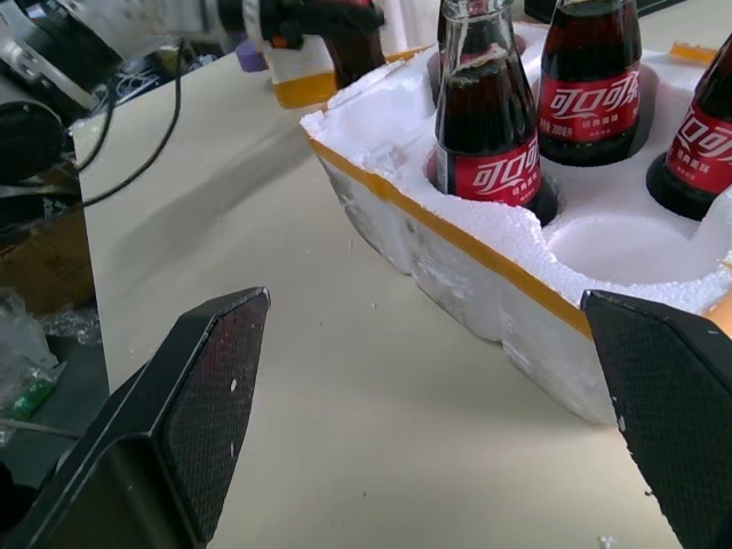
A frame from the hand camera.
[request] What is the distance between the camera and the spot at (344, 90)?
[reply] Approx. 12.2 inches
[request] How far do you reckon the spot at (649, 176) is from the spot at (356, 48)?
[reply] Approx. 10.3 inches
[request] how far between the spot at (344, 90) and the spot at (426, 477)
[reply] Approx. 9.8 inches
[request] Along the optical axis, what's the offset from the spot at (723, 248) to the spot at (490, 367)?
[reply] Approx. 3.6 inches
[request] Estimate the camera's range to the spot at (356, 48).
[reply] Approx. 15.1 inches
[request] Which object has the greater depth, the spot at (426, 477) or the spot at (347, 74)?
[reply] The spot at (347, 74)
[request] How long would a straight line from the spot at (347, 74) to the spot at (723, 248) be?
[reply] Approx. 13.6 inches
